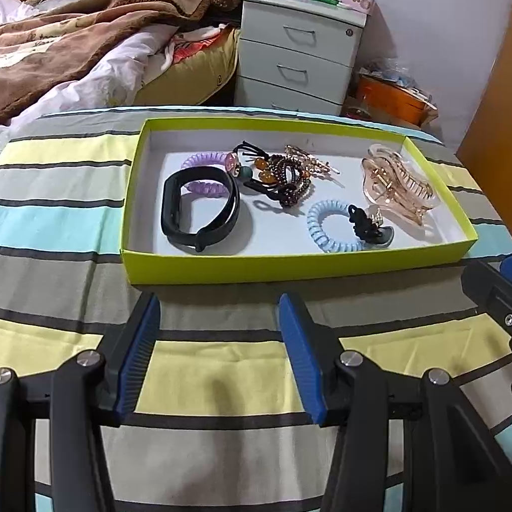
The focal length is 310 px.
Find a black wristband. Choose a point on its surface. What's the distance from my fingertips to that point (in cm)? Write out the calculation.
Where the fingertips would meet: at (217, 299), depth ≈ 13.1 cm
Black wristband: at (210, 234), depth ≈ 19.5 cm
Ahead = object depth − fingertip depth = 19.5 − 13.1 = 6.4 cm
Right of the fingertips ≈ -0.5 cm
Down from the fingertips ≈ -2.5 cm
Straight-line distance = √(ahead² + right² + down²) = √(6.4² + (-0.5)² + (-2.5)²) = 6.9 cm
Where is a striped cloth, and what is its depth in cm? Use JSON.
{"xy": [28, 285], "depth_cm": 17.7}
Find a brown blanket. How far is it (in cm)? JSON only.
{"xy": [23, 53], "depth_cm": 71.1}
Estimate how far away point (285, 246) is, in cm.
21.3
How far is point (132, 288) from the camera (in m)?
0.185
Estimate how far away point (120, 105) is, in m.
0.572
